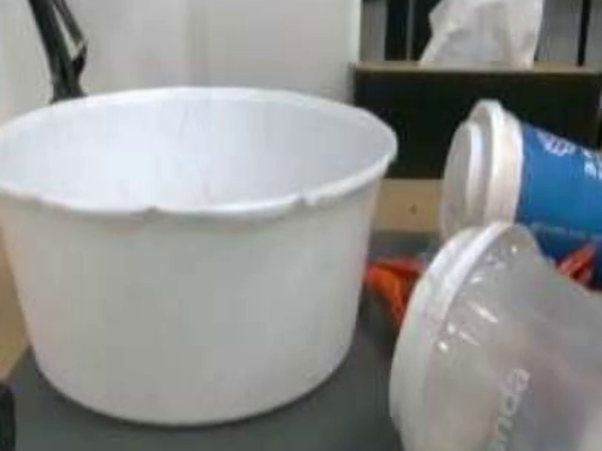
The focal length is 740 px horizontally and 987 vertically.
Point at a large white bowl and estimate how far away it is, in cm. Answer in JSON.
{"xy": [187, 226], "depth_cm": 30.3}
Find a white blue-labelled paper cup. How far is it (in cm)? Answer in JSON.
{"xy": [513, 171], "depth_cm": 44.8}
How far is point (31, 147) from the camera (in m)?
0.437
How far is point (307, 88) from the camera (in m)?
0.746
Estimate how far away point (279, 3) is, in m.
0.720
